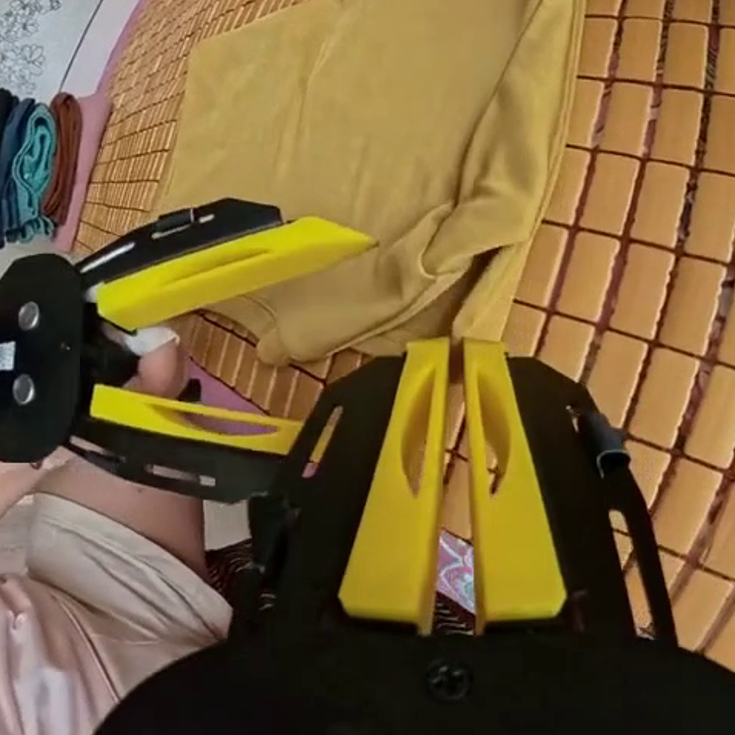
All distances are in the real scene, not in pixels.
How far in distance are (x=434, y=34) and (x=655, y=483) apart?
0.270 meters

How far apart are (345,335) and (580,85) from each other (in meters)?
0.179

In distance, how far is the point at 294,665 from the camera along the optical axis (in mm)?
49

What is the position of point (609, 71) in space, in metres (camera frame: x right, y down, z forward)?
(0.108, -0.139, 0.149)

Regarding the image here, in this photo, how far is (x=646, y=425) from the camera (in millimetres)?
144

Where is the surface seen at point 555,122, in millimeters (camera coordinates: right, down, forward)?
(82, -112, 163)

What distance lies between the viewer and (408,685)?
4.5cm

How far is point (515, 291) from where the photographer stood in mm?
181

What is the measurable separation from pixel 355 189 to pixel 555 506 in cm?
21.6

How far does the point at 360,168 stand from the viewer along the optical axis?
0.237 meters

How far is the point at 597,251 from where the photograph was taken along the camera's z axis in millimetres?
158

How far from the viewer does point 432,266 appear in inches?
7.82

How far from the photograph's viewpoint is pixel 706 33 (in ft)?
0.382

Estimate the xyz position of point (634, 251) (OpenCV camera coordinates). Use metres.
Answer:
(0.107, -0.047, 0.147)

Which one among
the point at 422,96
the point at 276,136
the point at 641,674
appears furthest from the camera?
the point at 276,136

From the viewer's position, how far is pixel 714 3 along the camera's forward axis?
111 millimetres

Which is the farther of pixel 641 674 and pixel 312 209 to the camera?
pixel 312 209

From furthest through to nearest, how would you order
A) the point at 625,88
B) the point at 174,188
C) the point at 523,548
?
1. the point at 174,188
2. the point at 625,88
3. the point at 523,548

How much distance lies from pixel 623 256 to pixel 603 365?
1.83 inches

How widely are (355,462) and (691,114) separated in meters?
0.191

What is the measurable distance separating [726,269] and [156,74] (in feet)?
2.546

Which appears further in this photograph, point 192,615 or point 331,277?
point 192,615

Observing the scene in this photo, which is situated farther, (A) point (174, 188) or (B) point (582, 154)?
(A) point (174, 188)
